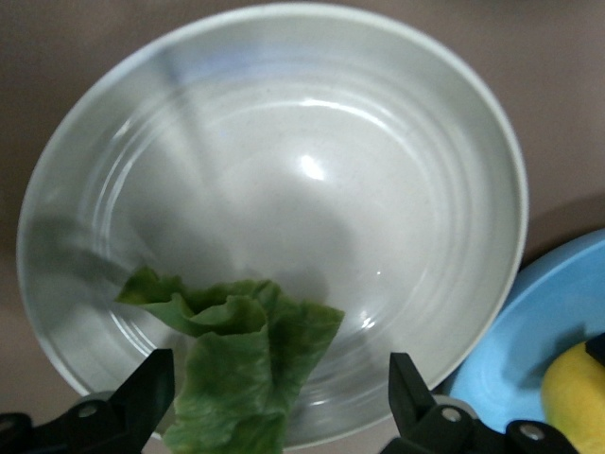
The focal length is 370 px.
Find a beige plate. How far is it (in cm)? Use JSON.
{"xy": [285, 142], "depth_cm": 14.3}
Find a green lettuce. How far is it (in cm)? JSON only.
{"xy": [247, 379], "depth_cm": 16.1}
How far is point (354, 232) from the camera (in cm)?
16.8
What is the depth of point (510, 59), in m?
0.151
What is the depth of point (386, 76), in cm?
13.0
